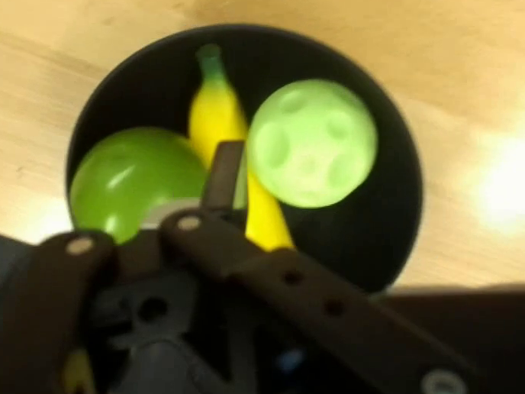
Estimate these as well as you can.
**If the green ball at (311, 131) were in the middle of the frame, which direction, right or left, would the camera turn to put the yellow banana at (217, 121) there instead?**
left

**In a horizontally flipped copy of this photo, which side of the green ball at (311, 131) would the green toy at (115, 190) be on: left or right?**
right

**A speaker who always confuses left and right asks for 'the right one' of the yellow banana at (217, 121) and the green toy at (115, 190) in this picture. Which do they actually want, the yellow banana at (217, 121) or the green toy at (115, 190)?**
the green toy

